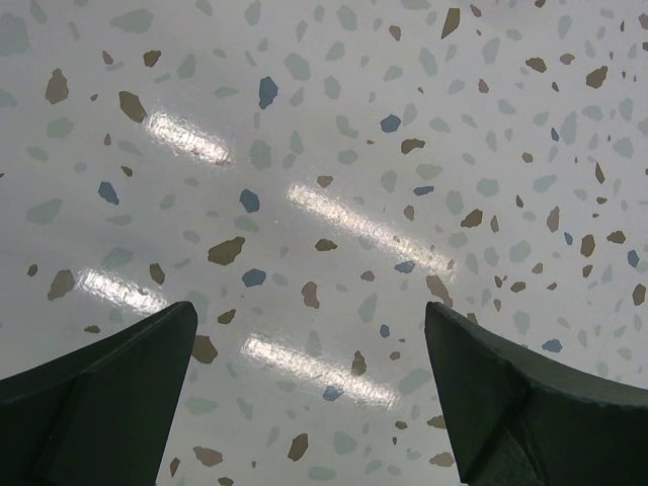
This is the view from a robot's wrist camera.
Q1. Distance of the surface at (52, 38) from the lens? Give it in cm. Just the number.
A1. 23.3

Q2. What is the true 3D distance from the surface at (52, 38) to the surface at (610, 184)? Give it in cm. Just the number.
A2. 41.8

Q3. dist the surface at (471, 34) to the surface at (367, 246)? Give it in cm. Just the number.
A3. 17.8

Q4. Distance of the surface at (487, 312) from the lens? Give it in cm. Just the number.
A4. 30.7

